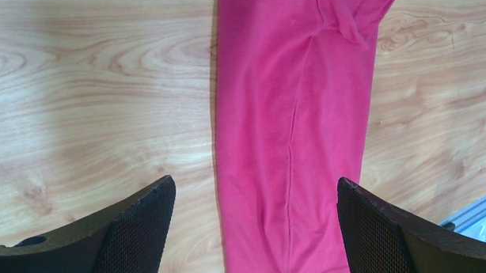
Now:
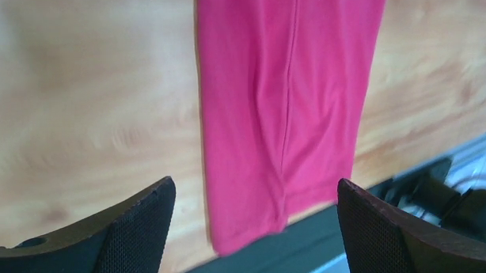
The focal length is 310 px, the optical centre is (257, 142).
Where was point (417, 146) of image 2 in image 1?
hidden
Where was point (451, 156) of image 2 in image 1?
[454, 220]
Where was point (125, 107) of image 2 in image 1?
[168, 251]
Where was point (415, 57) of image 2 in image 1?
[402, 158]
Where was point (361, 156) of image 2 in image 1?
hidden
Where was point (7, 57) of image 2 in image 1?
hidden
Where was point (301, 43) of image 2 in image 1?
[297, 181]
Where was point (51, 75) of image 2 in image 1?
hidden
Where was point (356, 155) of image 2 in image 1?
hidden
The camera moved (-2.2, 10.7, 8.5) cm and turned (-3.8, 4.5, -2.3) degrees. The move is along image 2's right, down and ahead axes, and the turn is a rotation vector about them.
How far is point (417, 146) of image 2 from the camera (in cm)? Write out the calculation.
In image 1: hidden, so can't triangulate
Depth ≈ 49.3 cm
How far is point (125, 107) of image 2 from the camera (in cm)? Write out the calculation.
In image 1: (168, 251)
Lens distortion: small
Without the rotation = (168, 251) rotated by (3.8, -4.5, 2.3) degrees = (139, 227)
Parallax in y = 227 − 107 = 120 px
Pixels from centre = 227 − 142 = 85 px
Depth = (focal length × move down − pixels from centre × move ahead) ÷ parallax = (310 × 10.7 − 85 × 8.5) ÷ 120 = (3317 − 722.5) ÷ 120 = 2594.5 ÷ 120 = 21.6 cm
